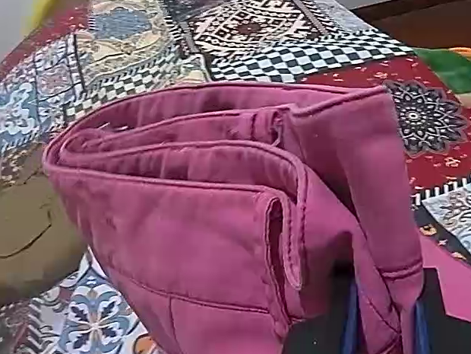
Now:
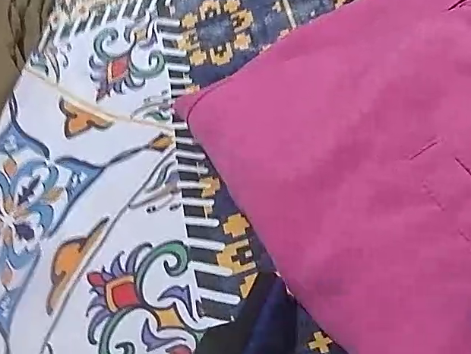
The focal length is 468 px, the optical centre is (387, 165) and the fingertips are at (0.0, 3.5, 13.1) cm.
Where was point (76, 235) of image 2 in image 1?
[147, 332]
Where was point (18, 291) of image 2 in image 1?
out of view
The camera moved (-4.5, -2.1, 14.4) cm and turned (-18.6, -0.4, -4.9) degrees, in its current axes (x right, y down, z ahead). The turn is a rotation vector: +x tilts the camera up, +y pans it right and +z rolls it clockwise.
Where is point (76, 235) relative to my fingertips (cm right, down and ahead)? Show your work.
In image 1: (147, 332)
Lens distortion: large, but it mostly cancels out here
With the camera's turn undone = (147, 332) rotated by (18.6, 0.4, 4.9) degrees = (157, 154)
Parallax in x = 157 - 76 = 81 px
Pixels from centre = 157 - 387 = -230 px
Depth = (focal length * move right - pixels from centre * move ahead) / parallax = (468 * (-4.5) - (-230) * 14.4) / 81 = (-2106 - (-3312)) / 81 = 1206 / 81 = 14.9 cm
Right of the camera ~ -12.0 cm
Down from the camera ~ 2.7 cm
From the fingertips = (right, down, depth) - fingertips = (-12.0, 2.7, 14.9) - (0.0, 3.5, 13.1) = (-12.0, -0.8, 1.8) cm
Between the fingers? no
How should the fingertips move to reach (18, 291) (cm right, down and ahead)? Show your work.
In image 1: out of view, so can't triangulate
Depth ~ 14.2 cm
Right of the camera ~ -15.1 cm
Down from the camera ~ 5.1 cm
From the fingertips = (right, down, depth) - fingertips = (-15.1, 5.1, 14.2) - (0.0, 3.5, 13.1) = (-15.1, 1.6, 1.1) cm
Between the fingers? no
